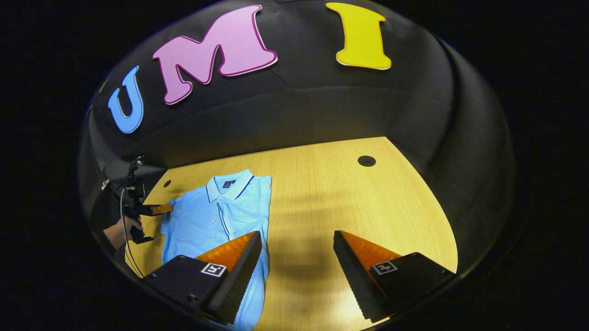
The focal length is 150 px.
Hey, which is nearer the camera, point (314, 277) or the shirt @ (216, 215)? Point (314, 277), it seems.
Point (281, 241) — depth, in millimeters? That's 257 millimeters.
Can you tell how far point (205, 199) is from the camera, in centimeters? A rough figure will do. Roughly 39 centimeters.
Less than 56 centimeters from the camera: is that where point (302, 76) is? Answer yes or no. yes
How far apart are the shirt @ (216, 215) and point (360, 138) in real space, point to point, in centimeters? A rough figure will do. roughly 55 centimeters
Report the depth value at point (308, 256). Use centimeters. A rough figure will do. Roughly 22 centimeters.
